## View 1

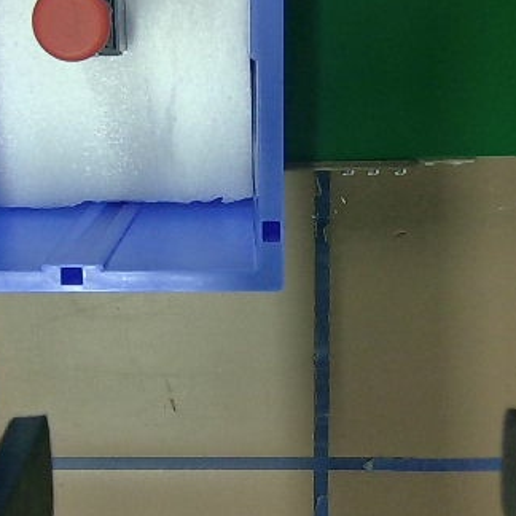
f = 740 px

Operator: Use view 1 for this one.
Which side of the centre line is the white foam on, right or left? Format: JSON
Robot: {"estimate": "left"}
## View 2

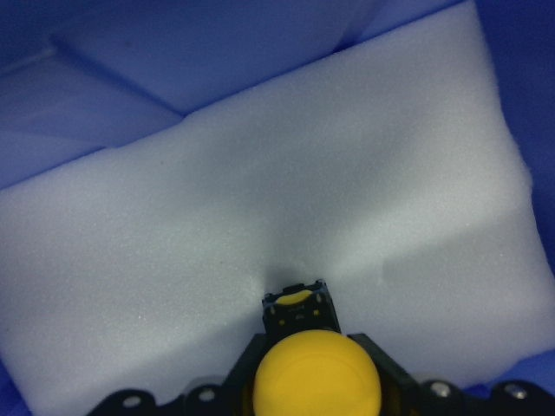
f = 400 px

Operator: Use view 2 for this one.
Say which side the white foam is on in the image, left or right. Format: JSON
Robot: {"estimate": "right"}
